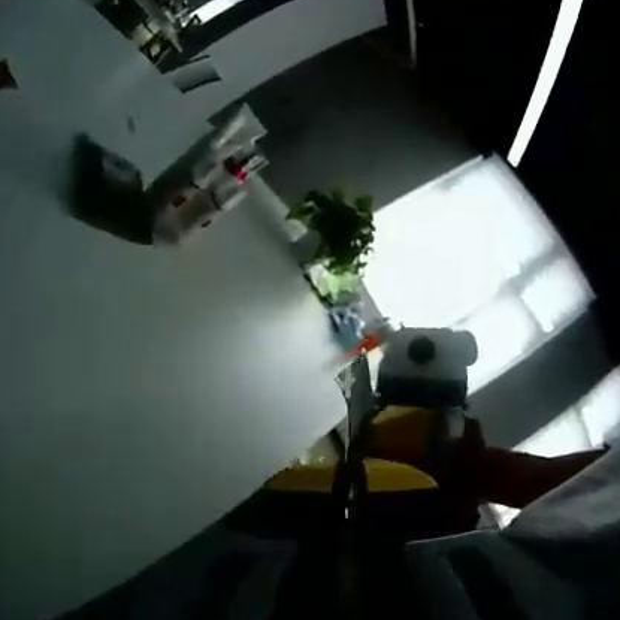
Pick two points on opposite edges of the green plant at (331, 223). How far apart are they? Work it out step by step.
True size ≈ 33.0 cm
Opposite edges: (331, 191), (331, 271)
Apparent size = 271 - 191 = 80 px
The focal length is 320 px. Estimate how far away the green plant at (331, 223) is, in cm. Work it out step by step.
Depth = focal length × true size / apparent size = 320 × 33.0 / 80 = 132.0 cm
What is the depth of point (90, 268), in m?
0.205
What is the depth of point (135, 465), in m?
0.161
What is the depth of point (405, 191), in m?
2.660
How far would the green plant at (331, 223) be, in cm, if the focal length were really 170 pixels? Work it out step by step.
Depth = focal length × true size / apparent size = 170 × 33.0 / 80 = 70.1 cm
